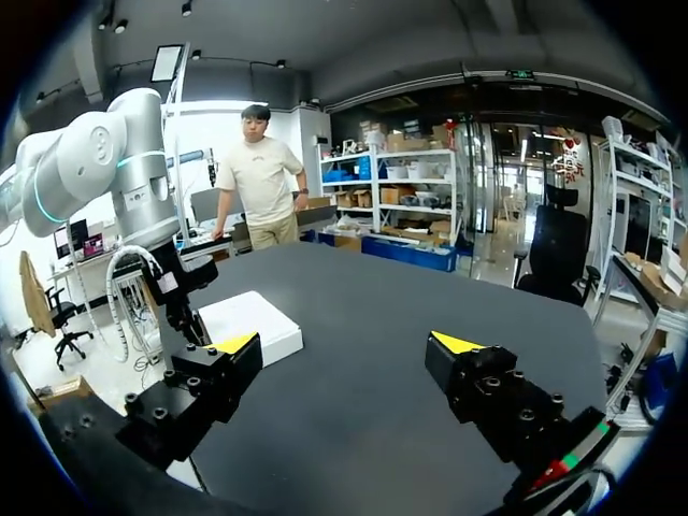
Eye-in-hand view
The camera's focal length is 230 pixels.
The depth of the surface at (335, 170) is 3722 mm.
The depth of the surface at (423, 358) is 308 mm.
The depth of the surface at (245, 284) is 607 mm.
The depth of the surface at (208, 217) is 2784 mm.
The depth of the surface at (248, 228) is 1535 mm.
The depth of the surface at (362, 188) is 3529 mm.
